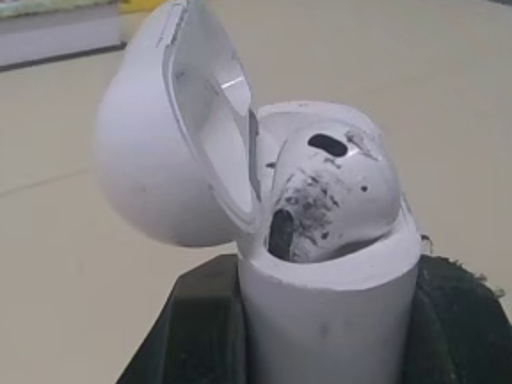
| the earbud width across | 1.4 centimetres |
